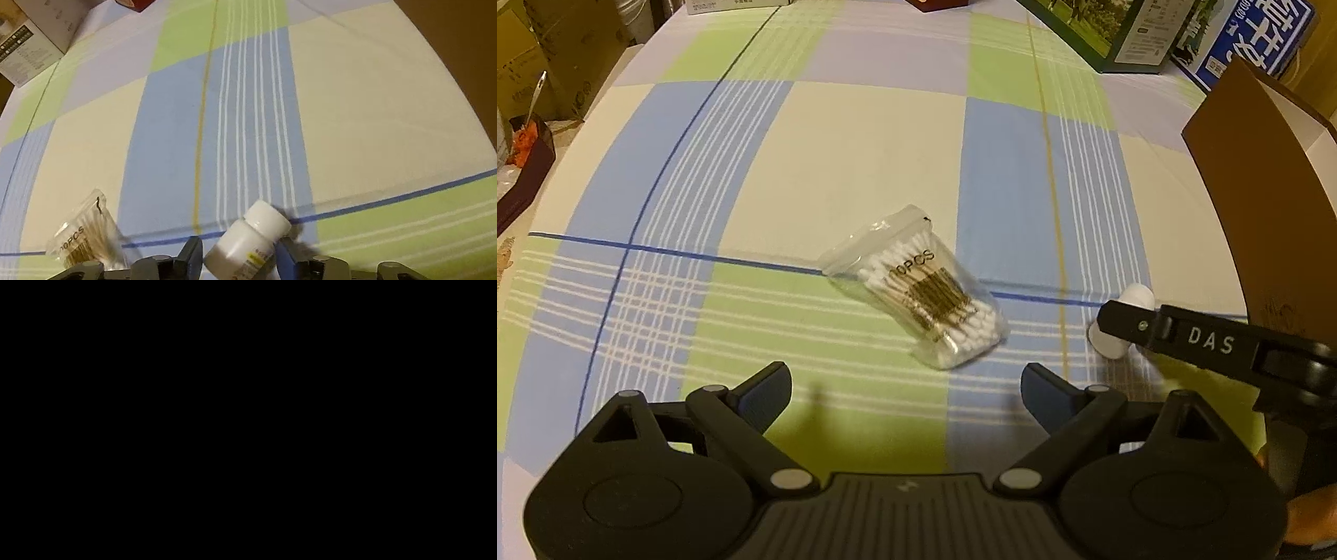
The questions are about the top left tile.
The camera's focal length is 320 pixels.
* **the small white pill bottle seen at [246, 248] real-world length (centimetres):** 4.8
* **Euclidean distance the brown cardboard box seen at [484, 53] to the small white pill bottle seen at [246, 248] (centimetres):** 16.6
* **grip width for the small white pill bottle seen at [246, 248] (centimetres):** 2.8
